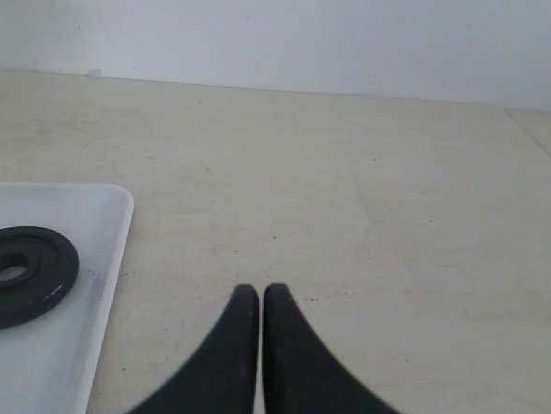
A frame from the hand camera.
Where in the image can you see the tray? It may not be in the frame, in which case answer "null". [81, 296]
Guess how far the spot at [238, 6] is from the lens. 0.586 metres
